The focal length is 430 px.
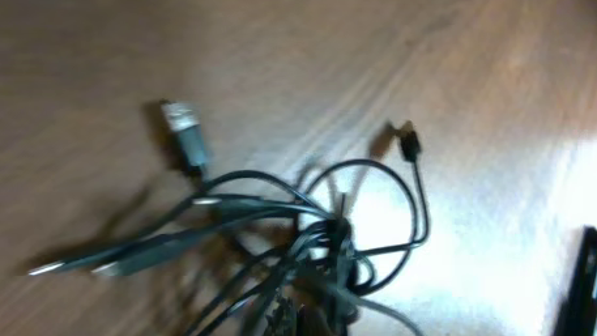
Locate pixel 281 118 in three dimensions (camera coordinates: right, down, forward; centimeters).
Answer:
(-0.9, -2.7, 23.5)

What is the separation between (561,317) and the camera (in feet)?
1.37

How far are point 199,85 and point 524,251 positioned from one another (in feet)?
1.10

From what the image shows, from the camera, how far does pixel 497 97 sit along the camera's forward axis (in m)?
0.39

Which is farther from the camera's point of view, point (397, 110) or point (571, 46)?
point (571, 46)

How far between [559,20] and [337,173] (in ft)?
1.41

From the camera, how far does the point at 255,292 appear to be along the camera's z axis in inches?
8.08

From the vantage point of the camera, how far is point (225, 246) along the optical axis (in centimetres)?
20.4

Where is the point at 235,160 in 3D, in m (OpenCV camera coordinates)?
(-0.031, -0.004, 0.214)

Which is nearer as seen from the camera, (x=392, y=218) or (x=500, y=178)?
(x=392, y=218)

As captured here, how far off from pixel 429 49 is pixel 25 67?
0.890ft

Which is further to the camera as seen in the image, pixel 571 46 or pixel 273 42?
pixel 571 46

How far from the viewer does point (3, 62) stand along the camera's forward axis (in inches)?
6.28

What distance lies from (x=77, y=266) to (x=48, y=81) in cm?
7.3

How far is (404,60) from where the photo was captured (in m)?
0.31

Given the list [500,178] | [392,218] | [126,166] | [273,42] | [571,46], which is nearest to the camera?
[126,166]

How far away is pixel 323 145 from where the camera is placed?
250 millimetres

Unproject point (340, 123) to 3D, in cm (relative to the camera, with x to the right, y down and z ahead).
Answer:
(2.6, -2.7, 26.2)

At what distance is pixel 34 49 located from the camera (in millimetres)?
166

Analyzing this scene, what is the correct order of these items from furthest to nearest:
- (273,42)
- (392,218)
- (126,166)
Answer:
(392,218)
(273,42)
(126,166)

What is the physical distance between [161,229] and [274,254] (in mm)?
60

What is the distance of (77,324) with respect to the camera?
16.2 centimetres

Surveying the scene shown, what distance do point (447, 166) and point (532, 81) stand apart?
195 millimetres
